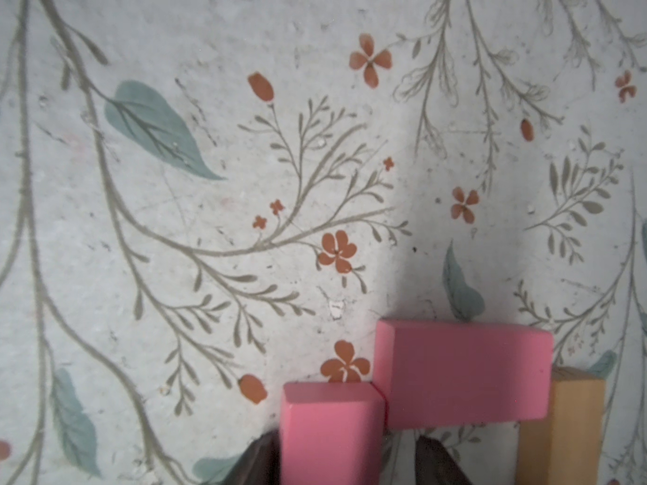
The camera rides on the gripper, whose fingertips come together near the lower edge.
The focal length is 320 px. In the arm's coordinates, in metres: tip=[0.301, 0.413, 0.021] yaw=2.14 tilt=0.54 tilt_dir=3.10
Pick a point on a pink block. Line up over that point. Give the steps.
Pink block: pixel (329, 463)
Spot straight below the gripper: (351, 456)
Error right in the picture ≈ -0.009 m
Error up in the picture ≈ 0.005 m, ignoring height (the point only appears below the landing spot because of the viewpoint)
Picture right, in the arm's axes = (cos(yaw), sin(yaw)) = (cos(2.14), sin(2.14)) = (-0.539, 0.842)
Picture up, in the arm's axes = (-sin(yaw), cos(yaw)) = (-0.842, -0.539)
Move = error right · picture right + error up · picture up = -0.009 · (-0.539, 0.842) + 0.005 · (-0.842, -0.539) = (0.001, -0.010) m
Goal = tip + move = (0.301, 0.413) + (0.001, -0.010) = (0.302, 0.403) m
Length of the move = √(0.001² + (-0.010)²) = 0.010 m
Already lined up (within 0.02 m)? 0.010 < 0.02, so yes
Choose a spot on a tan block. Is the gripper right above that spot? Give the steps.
Tan block: pixel (561, 463)
Spot straight below the gripper: (351, 456)
Error right in the picture ≈ 0.078 m
Error up in the picture ≈ -0.012 m
Picture right, in the arm's axes = (cos(yaw), sin(yaw)) = (cos(2.14), sin(2.14)) = (-0.539, 0.842)
Picture up, in the arm's axes = (-sin(yaw), cos(yaw)) = (-0.842, -0.539)
Move = error right · picture right + error up · picture up = 0.078 · (-0.539, 0.842) + (-0.012) · (-0.842, -0.539) = (-0.032, 0.072) m
Goal = tip + move = (0.301, 0.413) + (-0.032, 0.072) = (0.269, 0.485) m
Length of the move = √((-0.032)² + 0.072²) = 0.079 m
Lined up (within 0.02 m)? 0.079 ≥ 0.02, so no
